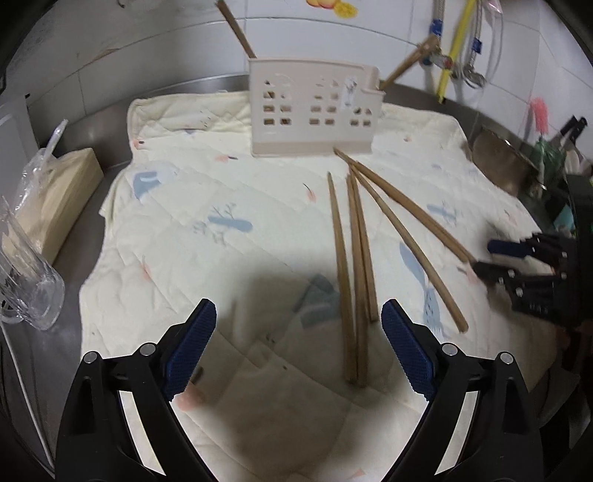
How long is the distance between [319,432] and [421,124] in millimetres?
563

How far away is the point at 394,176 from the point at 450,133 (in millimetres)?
341

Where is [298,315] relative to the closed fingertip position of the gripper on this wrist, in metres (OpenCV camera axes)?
(0.000, 0.019, 0.028)

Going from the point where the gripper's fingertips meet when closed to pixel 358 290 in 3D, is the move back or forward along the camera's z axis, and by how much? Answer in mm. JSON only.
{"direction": "forward", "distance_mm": 43}

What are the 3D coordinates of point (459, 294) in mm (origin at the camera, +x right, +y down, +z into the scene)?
(149, 51, 169)

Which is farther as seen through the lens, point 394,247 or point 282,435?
point 394,247

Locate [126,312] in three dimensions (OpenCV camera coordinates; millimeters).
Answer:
(-138, 58, 138)

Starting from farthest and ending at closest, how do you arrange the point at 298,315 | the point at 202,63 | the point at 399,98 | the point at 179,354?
1. the point at 399,98
2. the point at 202,63
3. the point at 298,315
4. the point at 179,354

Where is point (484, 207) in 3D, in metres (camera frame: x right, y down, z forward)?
(0.297, -0.052, 0.274)

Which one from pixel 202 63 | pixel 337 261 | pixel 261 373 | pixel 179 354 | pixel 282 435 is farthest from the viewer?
pixel 202 63

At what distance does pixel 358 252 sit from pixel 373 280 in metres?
0.031

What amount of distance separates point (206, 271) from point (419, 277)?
184mm

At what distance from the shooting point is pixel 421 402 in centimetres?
11.2

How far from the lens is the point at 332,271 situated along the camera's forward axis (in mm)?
186

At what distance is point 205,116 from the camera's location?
1.006 feet

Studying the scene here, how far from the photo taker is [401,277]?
18.3 centimetres

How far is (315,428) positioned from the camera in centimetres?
10.4

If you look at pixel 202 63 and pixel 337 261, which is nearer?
pixel 337 261

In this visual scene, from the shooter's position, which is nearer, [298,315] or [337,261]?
[298,315]

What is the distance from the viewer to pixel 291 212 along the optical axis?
0.763ft

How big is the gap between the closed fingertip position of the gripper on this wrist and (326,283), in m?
0.052

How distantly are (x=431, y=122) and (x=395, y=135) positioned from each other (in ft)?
0.428

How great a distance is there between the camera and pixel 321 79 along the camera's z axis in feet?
0.771

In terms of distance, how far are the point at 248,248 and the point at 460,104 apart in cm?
64.0

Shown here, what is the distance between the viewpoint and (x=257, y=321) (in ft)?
0.500

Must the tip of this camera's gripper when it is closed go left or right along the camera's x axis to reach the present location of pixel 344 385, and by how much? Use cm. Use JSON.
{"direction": "right", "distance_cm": 3.0}

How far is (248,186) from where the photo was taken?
25.8 cm
